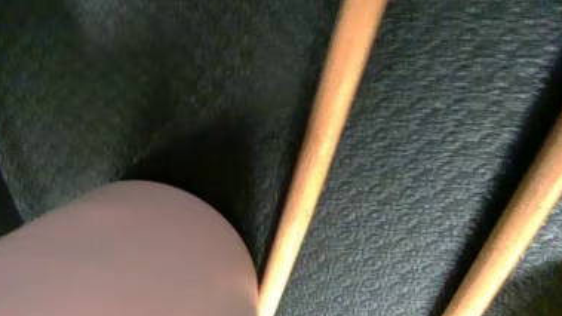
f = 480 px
Query: How far from point (352, 227) is point (349, 155)? [centimetres] Round it. Leave out the unit.
Result: 2
Query: How far from point (423, 117) is point (433, 278)? [centimetres] Round it. Leave out the unit.
Result: 4
Query: How far from point (20, 192) is point (65, 242)? [centimetres] Round it. Leave out the unit.
Result: 6
Query: In this picture, how far from the camera is point (65, 242)? [centimetres] Round it. Leave out the unit.
Result: 9
Query: Work out how far point (349, 155) is from the camera's viewpoint. [centimetres] Round it. Leave out the unit.
Result: 11
Query: What's the difference between how far point (20, 192) is and how far point (352, 227) is from the camera? [centimetres] Round it. Leave out the unit.
Result: 2
Query: From the camera's point of view, is point (433, 278) more than 30 cm away?
Result: No
